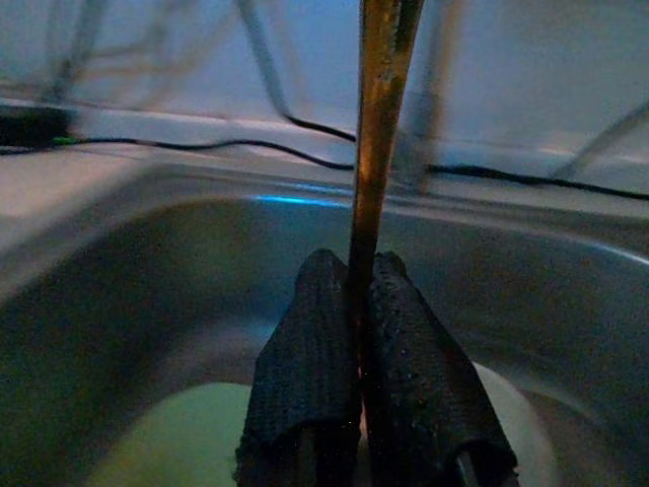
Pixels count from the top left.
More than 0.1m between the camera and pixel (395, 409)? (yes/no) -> no
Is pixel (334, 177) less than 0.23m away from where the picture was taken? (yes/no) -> no
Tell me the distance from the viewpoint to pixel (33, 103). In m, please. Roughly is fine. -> ~0.48m
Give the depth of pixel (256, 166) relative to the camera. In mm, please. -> ~434mm
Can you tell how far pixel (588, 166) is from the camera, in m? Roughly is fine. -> ~0.41m
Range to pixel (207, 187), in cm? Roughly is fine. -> ~39cm
